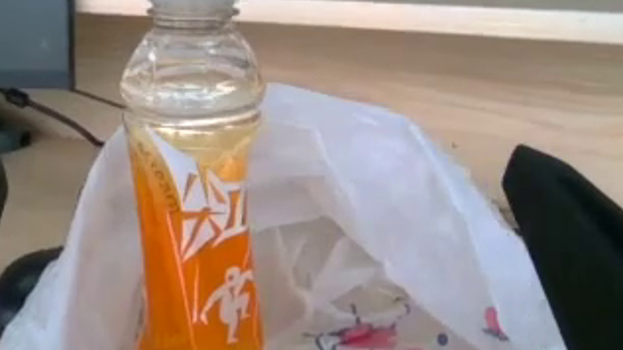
How far is the spot at pixel (519,6) to the spot at pixel (482,199) (metres)? Return JSON. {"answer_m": 0.161}
Do you think the spot at pixel (482,199) or the spot at pixel (32,349) is closer to the camera? Return JSON. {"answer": "spot at pixel (32,349)"}
Does the spot at pixel (203,158) lie beyond 0.6 m of the camera? Return JSON. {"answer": false}
